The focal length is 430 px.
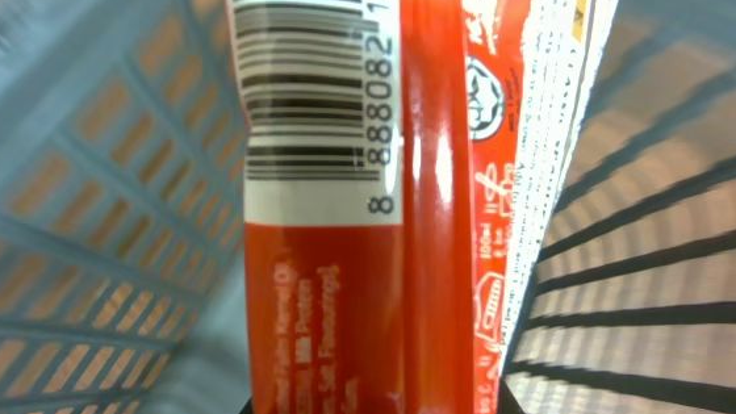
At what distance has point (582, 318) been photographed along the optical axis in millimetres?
263

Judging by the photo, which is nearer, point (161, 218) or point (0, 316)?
point (0, 316)

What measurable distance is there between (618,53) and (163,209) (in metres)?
0.24

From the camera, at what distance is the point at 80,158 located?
0.550 ft

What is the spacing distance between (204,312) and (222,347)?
0.03 metres

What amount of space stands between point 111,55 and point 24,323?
0.12m

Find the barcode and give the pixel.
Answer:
[305, 90]

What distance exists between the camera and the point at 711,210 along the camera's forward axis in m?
0.20

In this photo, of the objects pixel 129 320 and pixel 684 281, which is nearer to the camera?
pixel 684 281

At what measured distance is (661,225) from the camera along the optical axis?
0.748 ft

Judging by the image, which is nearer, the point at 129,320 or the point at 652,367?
the point at 652,367

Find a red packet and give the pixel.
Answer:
[343, 234]

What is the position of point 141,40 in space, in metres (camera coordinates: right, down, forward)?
(-0.089, -0.066, 0.168)

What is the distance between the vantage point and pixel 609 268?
10.33 inches

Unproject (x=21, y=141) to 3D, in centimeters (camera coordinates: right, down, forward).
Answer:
(-11.7, -2.2, 14.4)

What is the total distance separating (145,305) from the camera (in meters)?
0.25

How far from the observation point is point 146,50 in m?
0.17

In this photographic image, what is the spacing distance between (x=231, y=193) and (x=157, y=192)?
70 millimetres

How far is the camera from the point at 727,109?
0.18 meters
